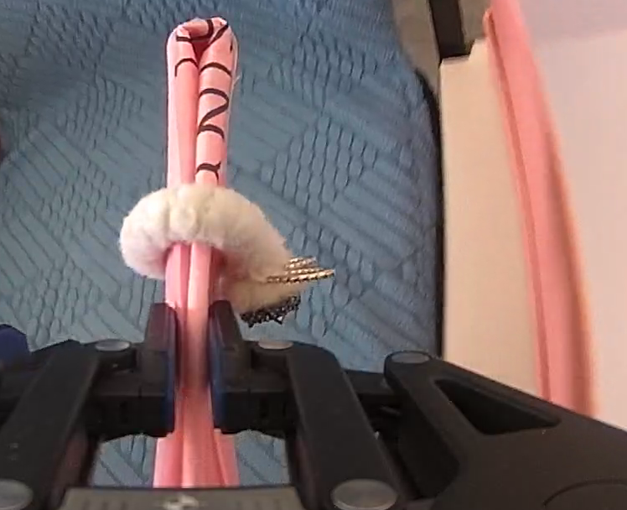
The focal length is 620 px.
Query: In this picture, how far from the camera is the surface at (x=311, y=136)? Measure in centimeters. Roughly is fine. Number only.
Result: 41
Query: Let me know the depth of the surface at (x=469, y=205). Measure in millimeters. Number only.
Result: 369
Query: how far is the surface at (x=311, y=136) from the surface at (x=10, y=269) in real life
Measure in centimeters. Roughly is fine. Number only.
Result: 25
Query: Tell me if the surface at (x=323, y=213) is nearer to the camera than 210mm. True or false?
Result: false
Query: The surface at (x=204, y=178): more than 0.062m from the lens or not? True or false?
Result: true
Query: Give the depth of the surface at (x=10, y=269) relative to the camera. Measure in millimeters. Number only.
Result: 436
